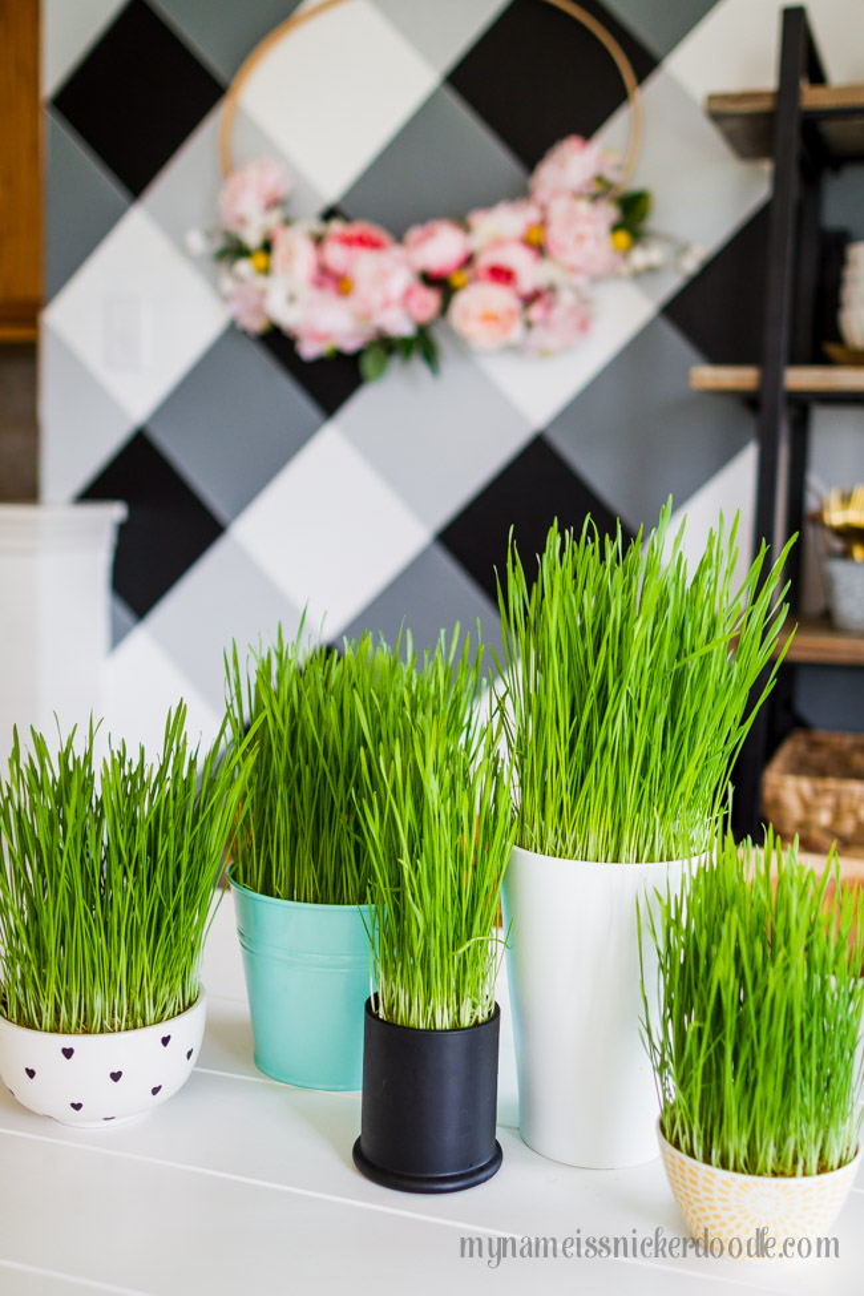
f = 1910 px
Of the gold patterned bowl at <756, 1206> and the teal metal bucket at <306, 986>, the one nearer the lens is the gold patterned bowl.
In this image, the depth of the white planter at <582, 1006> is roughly 120.7 cm.
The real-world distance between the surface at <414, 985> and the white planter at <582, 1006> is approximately 11.4 cm.
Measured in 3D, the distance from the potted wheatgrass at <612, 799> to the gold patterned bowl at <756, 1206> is 25.6 cm.
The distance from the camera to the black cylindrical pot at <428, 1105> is 117.3 cm.
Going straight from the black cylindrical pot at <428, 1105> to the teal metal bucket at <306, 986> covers 15.4 cm.
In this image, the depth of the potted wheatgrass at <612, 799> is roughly 119.2 cm.
